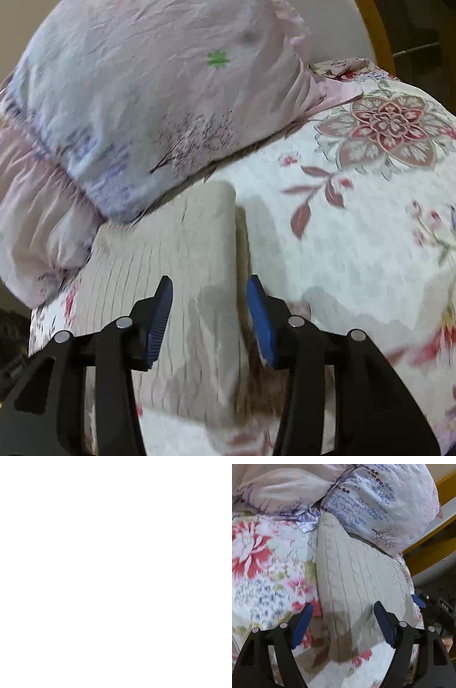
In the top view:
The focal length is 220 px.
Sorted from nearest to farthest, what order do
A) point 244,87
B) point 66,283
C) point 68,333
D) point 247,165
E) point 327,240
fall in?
point 68,333, point 327,240, point 244,87, point 247,165, point 66,283

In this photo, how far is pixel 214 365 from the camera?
102 mm

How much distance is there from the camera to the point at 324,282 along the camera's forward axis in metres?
0.148

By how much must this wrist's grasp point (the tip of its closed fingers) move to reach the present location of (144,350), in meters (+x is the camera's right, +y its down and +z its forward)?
(-0.019, 0.005, -0.068)

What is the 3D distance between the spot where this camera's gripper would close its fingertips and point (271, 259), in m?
0.073

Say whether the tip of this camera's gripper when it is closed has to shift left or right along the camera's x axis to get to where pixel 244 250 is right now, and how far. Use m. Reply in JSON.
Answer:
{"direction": "right", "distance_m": 0.025}

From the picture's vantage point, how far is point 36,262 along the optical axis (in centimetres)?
32.7

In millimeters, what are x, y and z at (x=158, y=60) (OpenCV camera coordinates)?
(-73, -188, 178)

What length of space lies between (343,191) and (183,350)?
7.23 inches

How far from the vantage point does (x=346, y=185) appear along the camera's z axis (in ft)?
0.582

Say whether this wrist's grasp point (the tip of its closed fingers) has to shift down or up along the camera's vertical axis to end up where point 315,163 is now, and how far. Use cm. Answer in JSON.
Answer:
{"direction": "up", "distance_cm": 10.6}

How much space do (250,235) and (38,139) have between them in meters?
0.375

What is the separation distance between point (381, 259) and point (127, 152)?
1.000 feet

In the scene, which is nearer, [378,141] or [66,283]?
[378,141]

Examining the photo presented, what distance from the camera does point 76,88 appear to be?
0.176 m

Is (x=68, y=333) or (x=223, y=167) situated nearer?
(x=68, y=333)

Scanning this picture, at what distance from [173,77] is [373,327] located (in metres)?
0.299

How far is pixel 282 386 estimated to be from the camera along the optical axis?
12.0cm

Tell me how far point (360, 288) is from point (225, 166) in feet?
0.737

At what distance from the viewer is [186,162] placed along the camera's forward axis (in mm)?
275

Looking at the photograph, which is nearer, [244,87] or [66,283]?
[244,87]

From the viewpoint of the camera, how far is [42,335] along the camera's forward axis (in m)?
0.334

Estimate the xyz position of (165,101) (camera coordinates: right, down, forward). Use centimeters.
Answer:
(-7.1, -15.0, 21.3)

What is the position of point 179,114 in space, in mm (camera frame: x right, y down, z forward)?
(-55, -136, 227)

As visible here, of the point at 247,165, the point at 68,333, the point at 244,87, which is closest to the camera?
the point at 68,333

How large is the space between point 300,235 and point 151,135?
8.26 inches

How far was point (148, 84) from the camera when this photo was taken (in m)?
0.193
